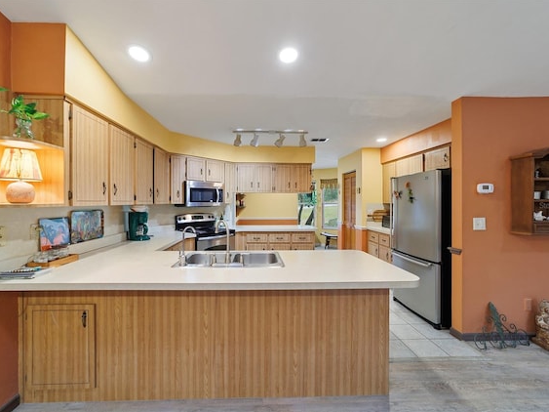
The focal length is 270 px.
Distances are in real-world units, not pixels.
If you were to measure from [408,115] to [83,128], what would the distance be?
341 cm

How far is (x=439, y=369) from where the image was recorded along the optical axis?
7.70 feet

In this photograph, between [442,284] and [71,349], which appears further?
[442,284]

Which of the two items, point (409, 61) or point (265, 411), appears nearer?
point (265, 411)

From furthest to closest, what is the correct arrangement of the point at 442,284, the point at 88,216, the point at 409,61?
the point at 442,284
the point at 88,216
the point at 409,61

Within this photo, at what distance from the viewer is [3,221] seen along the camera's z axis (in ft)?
5.29

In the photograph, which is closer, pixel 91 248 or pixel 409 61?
pixel 409 61

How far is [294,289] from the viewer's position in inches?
69.3

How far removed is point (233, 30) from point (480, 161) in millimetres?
2669

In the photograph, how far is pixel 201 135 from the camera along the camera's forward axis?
4.24 metres

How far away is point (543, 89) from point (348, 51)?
213 centimetres

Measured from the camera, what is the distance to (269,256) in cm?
258

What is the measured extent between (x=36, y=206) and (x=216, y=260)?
4.52ft

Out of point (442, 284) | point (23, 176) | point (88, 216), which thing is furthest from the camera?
point (442, 284)

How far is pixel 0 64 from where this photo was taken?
1.60 m

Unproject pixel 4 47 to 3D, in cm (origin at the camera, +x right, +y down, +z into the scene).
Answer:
(-172, -101, 163)

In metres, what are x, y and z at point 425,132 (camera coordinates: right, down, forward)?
(2.13, -1.04, 3.91)

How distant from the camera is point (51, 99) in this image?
5.63 ft

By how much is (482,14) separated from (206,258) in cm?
263

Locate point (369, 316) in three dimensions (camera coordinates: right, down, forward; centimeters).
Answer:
(66, 78, 194)

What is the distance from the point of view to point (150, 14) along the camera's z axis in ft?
5.16

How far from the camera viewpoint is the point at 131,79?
230 cm

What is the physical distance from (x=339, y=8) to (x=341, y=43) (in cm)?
33
